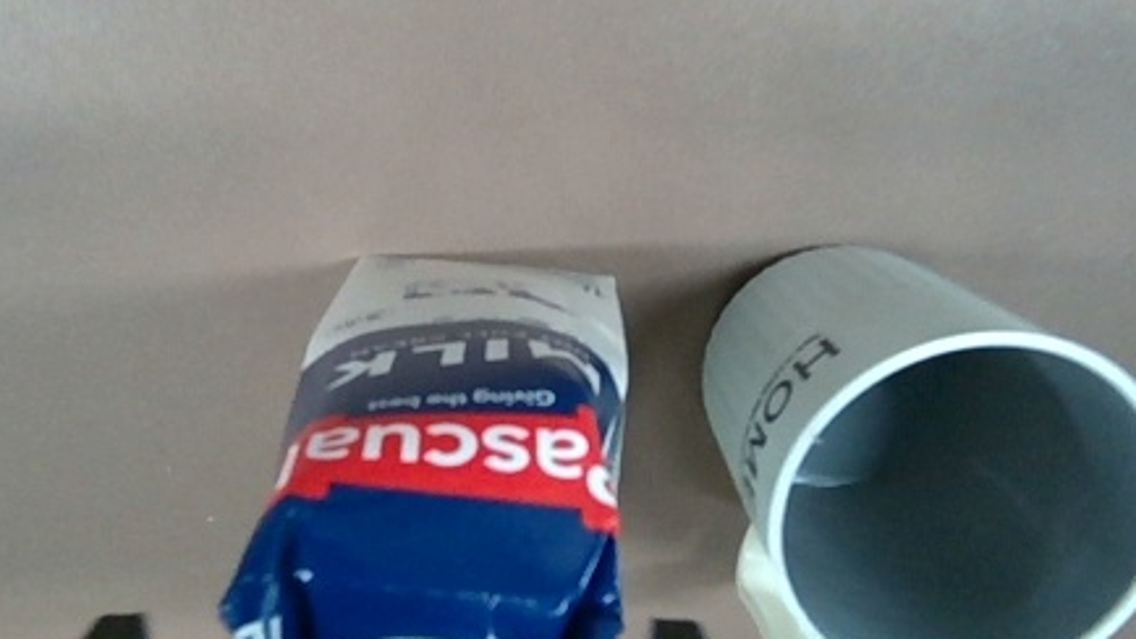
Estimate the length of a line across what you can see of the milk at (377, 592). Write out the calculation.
Actual span ≈ 4.6 cm
Opposite edges: (229, 589), (619, 598)
Span in the image = sqrt((619 - 229)^2 + (598 - 589)^2) = 390 px
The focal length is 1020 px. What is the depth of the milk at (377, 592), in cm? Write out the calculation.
Distance = focal length * actual span / span in the image = 1020 * 4.6 / 390 = 12.0 cm
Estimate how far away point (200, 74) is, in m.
0.284
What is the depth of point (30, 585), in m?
0.331
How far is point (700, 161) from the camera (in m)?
0.283
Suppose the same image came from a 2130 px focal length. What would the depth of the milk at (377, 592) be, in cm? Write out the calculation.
Distance = focal length * actual span / span in the image = 2130 * 4.6 / 390 = 25.1 cm
